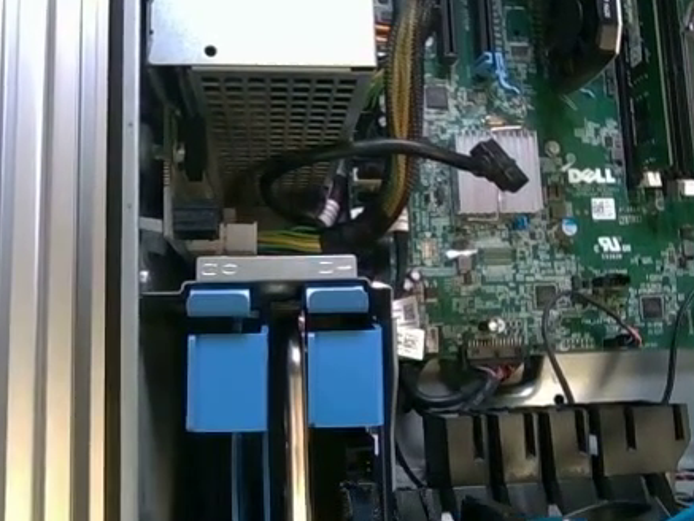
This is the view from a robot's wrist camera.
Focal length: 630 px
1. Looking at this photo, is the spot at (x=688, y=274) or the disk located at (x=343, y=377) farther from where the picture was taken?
The spot at (x=688, y=274).
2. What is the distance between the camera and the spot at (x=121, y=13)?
About 16.4 cm.
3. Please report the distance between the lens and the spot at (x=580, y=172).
About 33.9 cm.
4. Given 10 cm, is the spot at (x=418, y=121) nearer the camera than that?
No.
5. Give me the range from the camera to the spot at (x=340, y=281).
About 17.5 cm.
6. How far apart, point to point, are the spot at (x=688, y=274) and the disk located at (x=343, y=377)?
About 25.1 cm.
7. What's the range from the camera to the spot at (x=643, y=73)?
About 33.2 cm.
